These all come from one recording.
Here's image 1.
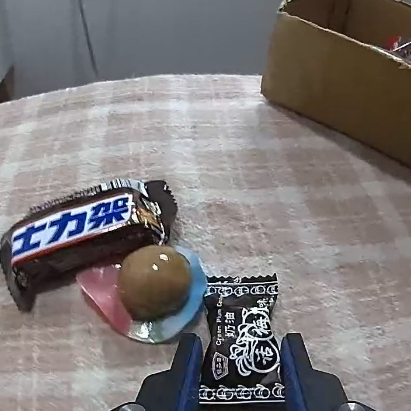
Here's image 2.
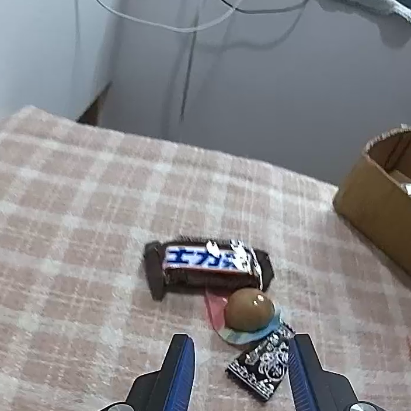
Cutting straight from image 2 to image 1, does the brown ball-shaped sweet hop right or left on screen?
Left.
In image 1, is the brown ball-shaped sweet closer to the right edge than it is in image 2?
No.
